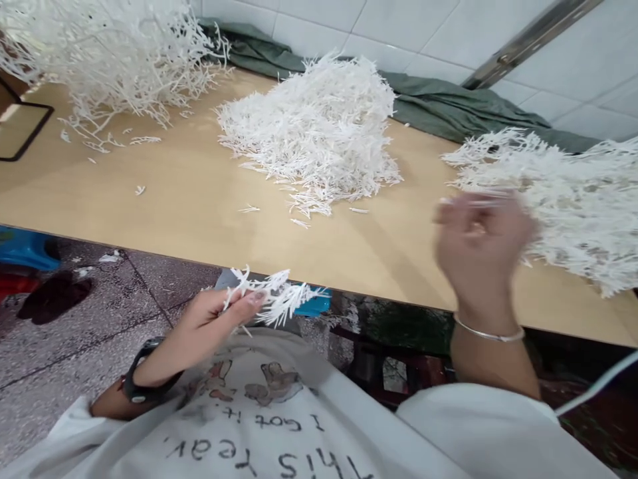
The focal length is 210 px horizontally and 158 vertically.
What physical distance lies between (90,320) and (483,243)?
1.173 m

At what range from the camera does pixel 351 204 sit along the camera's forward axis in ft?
1.249

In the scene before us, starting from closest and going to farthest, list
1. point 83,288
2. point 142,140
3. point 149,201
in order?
point 149,201
point 142,140
point 83,288

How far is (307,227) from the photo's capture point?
1.045 feet

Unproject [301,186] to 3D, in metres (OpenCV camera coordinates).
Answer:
(-0.029, -0.113, 0.349)

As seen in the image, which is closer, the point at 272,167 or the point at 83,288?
the point at 272,167

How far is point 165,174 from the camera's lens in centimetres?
24.9

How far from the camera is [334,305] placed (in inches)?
46.42

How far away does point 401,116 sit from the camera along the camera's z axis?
0.569m

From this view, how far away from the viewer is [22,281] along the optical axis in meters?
0.489

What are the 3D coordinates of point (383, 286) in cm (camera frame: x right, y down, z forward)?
(8.4, 8.6, 33.6)

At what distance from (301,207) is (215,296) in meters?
0.218

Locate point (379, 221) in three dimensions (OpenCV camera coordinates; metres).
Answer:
(0.091, -0.038, 0.386)

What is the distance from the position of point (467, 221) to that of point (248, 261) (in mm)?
214

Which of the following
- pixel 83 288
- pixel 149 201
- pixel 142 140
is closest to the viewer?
pixel 149 201

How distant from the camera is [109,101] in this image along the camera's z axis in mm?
246

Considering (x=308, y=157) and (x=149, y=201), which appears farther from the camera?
(x=308, y=157)

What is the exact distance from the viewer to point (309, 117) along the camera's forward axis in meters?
0.284

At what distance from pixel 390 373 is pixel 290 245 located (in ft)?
3.946

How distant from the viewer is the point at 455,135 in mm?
618

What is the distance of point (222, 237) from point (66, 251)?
42.69 inches

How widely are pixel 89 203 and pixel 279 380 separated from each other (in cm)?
38.8

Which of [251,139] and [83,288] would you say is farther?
[83,288]
